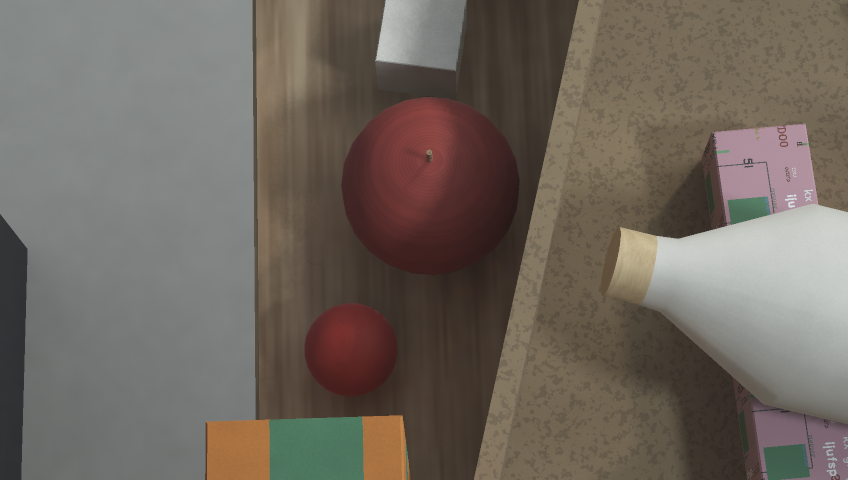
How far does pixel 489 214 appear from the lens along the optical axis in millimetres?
837

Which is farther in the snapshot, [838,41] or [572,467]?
[838,41]

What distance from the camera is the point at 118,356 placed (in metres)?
1.824

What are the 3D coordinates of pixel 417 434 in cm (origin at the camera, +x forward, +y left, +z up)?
(87.1, 0.3, -9.0)

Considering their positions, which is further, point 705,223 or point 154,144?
point 154,144

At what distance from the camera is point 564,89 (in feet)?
2.592

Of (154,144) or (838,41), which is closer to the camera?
(838,41)

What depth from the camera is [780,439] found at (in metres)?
0.826

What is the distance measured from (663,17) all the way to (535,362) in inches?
7.31

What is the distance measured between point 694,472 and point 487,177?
0.167 metres

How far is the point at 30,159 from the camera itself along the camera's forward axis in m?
1.882

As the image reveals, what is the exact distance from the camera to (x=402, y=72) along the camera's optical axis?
892mm

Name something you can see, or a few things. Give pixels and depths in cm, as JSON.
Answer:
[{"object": "ball", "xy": [350, 349], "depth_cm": 83.9}]

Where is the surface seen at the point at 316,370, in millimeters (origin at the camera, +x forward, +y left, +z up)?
(848, 49, -59)

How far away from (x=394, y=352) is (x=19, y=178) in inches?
43.36

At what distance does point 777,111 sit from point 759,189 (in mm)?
67

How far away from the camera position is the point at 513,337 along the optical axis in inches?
29.92

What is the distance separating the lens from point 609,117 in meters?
0.910
